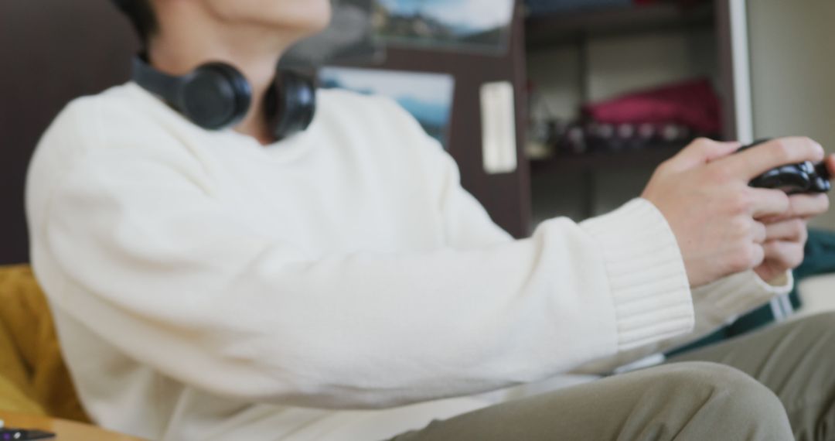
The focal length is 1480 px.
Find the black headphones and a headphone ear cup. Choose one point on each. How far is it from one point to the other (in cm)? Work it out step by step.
Black headphones: pixel (231, 96), depth ≈ 126.2 cm
Headphone ear cup: pixel (215, 96), depth ≈ 125.2 cm
Difference in the image plane ≈ 1.3 cm
Depth difference = 126.2 − 125.2 = 1.0 cm
Total distance = √(difference in the image plane² + depth difference²) = √(1.3² + 1.0²) = 1.6 cm
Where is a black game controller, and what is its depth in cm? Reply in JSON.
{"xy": [793, 176], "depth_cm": 115.0}
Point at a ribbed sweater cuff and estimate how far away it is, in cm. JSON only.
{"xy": [644, 274], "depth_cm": 106.6}
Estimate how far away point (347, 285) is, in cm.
106.3
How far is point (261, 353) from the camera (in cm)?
105.4
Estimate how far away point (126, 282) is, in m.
1.114
